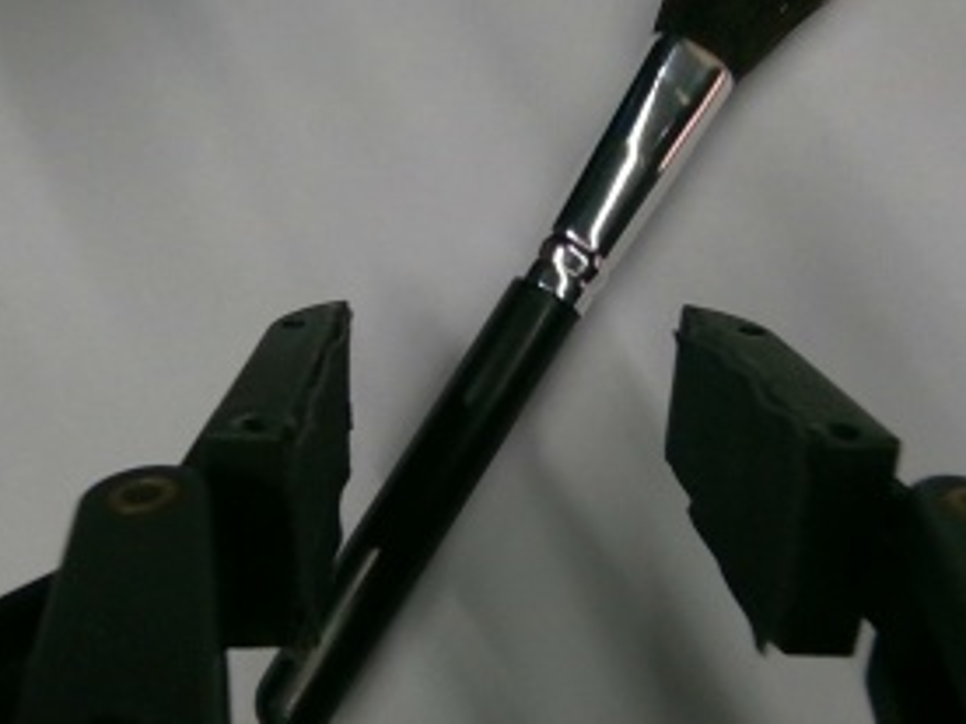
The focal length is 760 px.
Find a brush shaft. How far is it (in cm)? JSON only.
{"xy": [414, 508], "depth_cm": 10.6}
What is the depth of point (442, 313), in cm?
12.4
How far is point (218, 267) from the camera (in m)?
0.13
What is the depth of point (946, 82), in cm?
12.3
